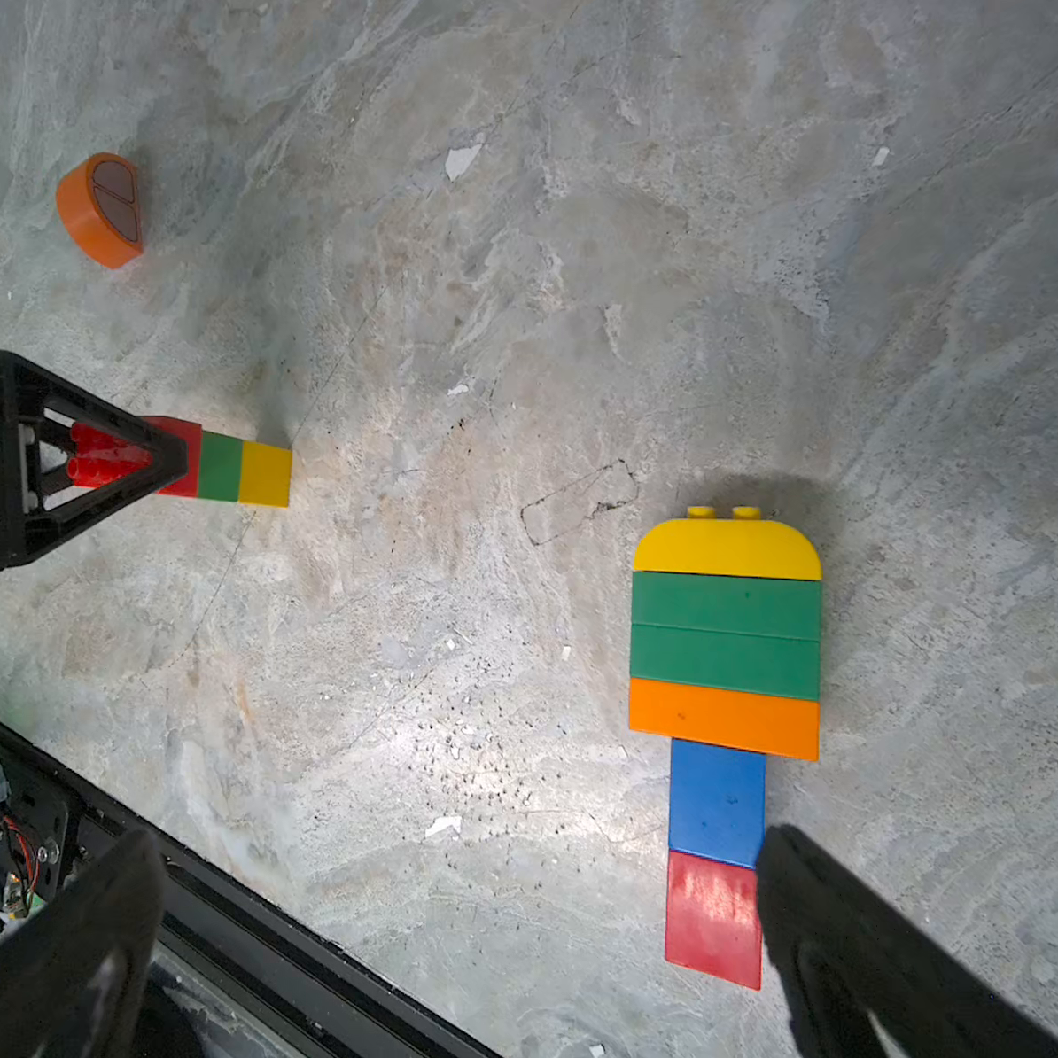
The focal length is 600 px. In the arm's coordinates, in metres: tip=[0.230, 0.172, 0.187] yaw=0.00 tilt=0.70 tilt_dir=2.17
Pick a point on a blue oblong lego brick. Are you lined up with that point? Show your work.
Blue oblong lego brick: at (713, 776)
Going straight down, the gripper lands at: (633, 688)
Gap right in the picture ~ 0.033 m
Gap up in the picture ~ -0.023 m
Picture right, in the arm's axes = (cos(yaw), sin(yaw)) = (cos(0.00), sin(0.00)) = (1.000, 0.000)
Picture up, in the arm's axes = (-sin(yaw), cos(yaw)) = (0.000, 1.000)
Move = gap right * picture right + gap up * picture up = 0.033 * (1.000, 0.000) + (-0.023) * (0.000, 1.000) = (0.033, -0.023) m
Goal = tip + move = (0.230, 0.172) + (0.033, -0.023) = (0.263, 0.149) m
Distance to move = sqrt(0.033**2 + (-0.023)**2) = 0.040 m
Lined up (within 0.02 m)? 0.040 >= 0.02, so no
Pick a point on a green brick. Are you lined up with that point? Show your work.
Green brick: at (696, 602)
Going straight down, the gripper lands at: (633, 688)
Gap right in the picture ~ 0.028 m
Gap up in the picture ~ 0.036 m
Picture right, in the arm's axes = (cos(yaw), sin(yaw)) = (cos(0.00), sin(0.00)) = (1.000, 0.000)
Picture up, in the arm's axes = (-sin(yaw), cos(yaw)) = (0.000, 1.000)
Move = gap right * picture right + gap up * picture up = 0.028 * (1.000, 0.000) + 0.036 * (0.000, 1.000) = (0.028, 0.036) m
Goal = tip + move = (0.230, 0.172) + (0.028, 0.036) = (0.258, 0.208) m
Distance to move = sqrt(0.028**2 + 0.036**2) = 0.046 m
Lined up (within 0.02 m)? 0.046 >= 0.02, so no
